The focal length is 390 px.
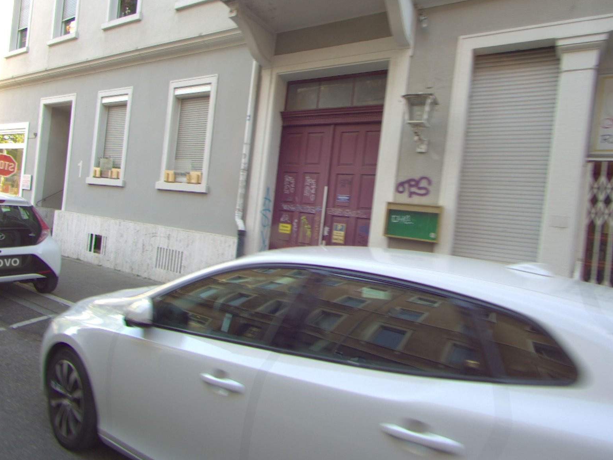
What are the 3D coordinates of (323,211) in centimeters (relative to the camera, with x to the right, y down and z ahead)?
(29, -28, 630)

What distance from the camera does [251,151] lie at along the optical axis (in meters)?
6.77

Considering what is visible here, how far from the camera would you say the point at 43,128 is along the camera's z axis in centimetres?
1113

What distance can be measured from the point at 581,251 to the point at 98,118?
9953 mm

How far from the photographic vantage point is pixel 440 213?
4.88 meters

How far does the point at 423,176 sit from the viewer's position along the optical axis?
509 cm

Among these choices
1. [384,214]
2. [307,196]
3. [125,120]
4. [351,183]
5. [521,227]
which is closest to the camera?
[521,227]

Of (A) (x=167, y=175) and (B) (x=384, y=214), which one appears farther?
(A) (x=167, y=175)

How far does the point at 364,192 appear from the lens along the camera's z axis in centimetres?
595

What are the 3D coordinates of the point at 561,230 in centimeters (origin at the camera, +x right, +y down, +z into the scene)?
(284, 0, 422)

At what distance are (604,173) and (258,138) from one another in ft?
16.6

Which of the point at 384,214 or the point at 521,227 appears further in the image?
the point at 384,214

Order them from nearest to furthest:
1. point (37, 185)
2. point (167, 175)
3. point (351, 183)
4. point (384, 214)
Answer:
point (384, 214)
point (351, 183)
point (167, 175)
point (37, 185)

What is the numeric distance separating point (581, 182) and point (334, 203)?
10.8ft

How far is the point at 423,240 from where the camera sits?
5009mm

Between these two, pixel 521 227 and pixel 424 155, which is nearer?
pixel 521 227

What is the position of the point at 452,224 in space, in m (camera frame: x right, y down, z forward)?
(1.85, -0.07, 4.87)

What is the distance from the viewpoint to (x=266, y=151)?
21.8 feet

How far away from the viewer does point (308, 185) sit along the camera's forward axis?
256 inches

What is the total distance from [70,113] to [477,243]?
11711 millimetres

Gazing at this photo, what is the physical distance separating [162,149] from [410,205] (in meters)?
5.45

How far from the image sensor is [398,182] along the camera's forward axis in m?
5.31

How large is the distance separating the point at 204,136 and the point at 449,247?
5.11 m
